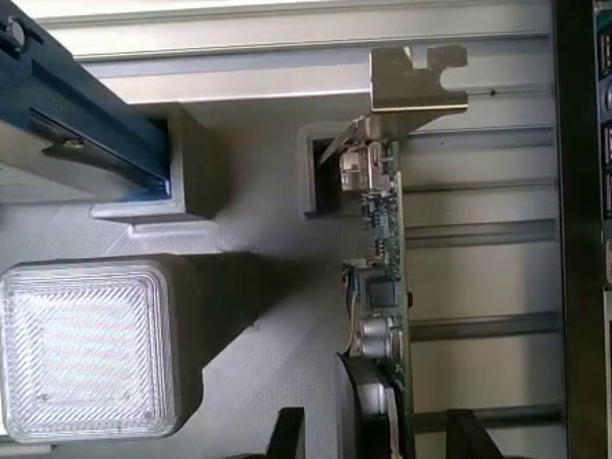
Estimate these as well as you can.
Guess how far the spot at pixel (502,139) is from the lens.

Depth: 8.9 inches.

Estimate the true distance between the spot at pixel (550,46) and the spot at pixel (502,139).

Around 1.8 inches.

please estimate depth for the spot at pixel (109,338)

Roughly 3.2 inches from the viewpoint.

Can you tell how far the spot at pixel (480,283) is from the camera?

8.8 inches, roughly.

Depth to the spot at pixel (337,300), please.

The spot at pixel (337,300) sits about 8.8 inches away.

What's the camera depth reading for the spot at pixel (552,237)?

About 8.8 inches.

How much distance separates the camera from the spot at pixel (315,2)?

About 9.2 inches from the camera.

